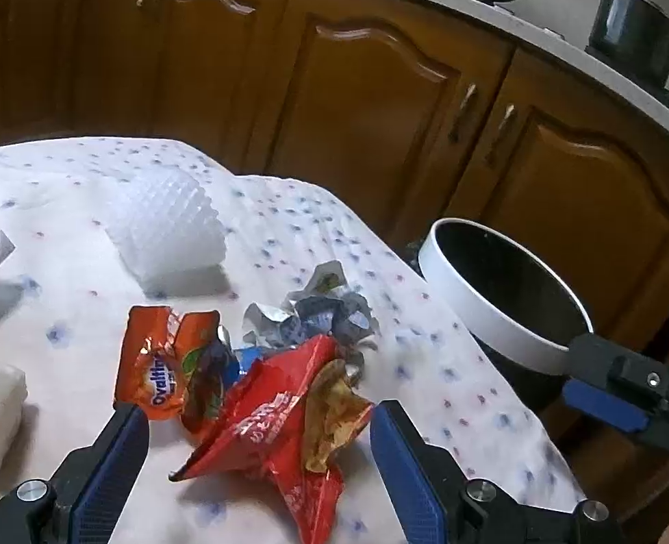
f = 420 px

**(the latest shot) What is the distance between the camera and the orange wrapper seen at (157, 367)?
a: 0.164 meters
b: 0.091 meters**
a: 0.164 meters

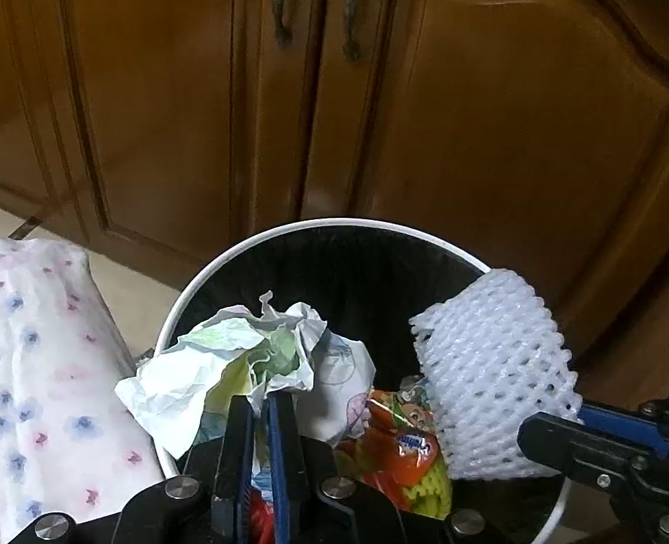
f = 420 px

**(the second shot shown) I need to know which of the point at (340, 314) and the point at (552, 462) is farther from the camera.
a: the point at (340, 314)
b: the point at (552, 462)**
a: the point at (340, 314)

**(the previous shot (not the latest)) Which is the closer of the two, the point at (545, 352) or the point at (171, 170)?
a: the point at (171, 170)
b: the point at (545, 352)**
a: the point at (171, 170)

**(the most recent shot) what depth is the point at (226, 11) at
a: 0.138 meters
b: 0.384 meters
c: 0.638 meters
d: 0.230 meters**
b: 0.384 meters

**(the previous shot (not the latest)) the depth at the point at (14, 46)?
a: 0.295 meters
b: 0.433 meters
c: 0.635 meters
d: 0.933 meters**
d: 0.933 meters

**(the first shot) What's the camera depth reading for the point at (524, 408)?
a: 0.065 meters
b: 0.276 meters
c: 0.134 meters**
b: 0.276 meters

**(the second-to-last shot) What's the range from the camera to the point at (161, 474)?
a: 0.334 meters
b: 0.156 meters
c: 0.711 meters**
b: 0.156 meters

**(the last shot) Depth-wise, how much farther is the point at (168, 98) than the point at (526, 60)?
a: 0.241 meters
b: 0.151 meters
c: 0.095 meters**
b: 0.151 meters

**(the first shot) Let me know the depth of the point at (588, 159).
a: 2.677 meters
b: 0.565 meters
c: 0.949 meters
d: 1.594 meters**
b: 0.565 meters

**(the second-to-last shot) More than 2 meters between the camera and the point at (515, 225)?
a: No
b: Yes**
a: No

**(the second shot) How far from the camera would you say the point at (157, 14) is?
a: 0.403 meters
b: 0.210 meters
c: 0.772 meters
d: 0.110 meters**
a: 0.403 meters

